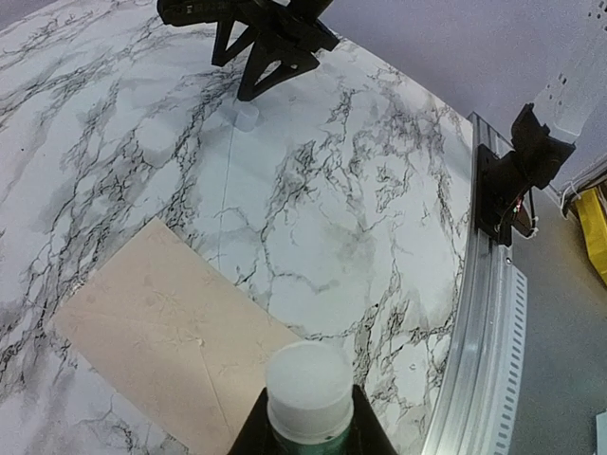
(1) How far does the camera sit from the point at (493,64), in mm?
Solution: 471 millimeters
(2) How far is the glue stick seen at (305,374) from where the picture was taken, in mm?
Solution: 58 millimeters
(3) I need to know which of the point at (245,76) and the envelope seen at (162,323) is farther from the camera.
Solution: the point at (245,76)
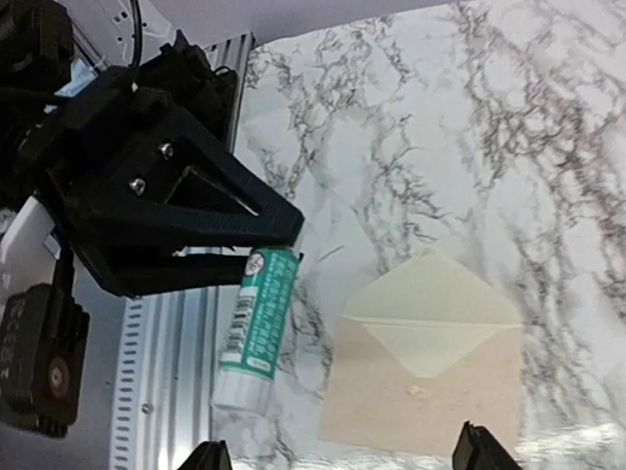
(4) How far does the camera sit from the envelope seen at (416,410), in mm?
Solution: 305 millimeters
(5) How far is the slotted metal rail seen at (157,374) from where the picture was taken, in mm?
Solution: 396 millimeters
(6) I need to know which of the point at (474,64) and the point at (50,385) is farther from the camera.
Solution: the point at (474,64)
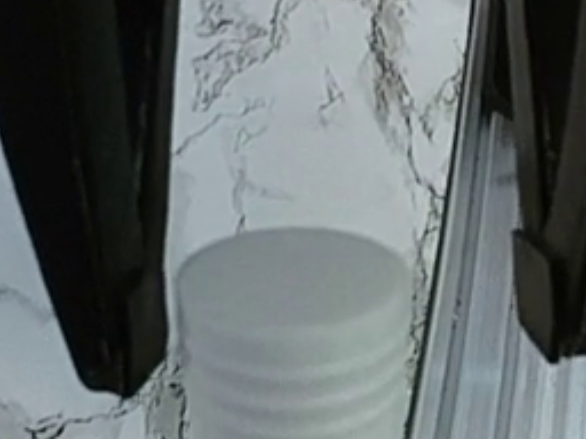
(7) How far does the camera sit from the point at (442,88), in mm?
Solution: 386 millimeters
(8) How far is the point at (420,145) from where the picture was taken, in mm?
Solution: 362 millimeters
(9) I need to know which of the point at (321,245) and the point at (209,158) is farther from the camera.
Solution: the point at (209,158)
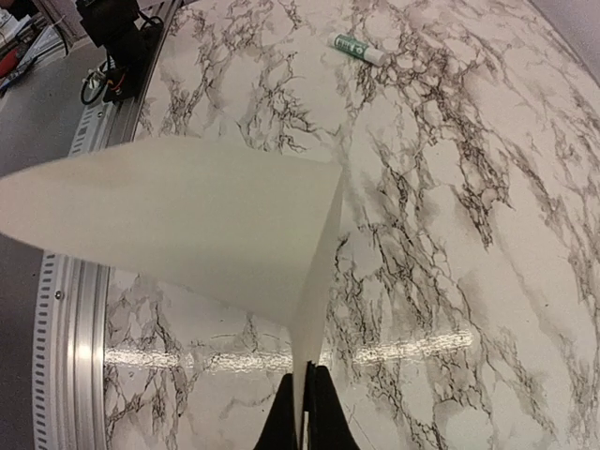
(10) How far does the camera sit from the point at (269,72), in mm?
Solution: 390 millimeters
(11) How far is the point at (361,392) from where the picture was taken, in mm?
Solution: 234 millimeters
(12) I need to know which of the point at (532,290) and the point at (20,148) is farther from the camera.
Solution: the point at (20,148)
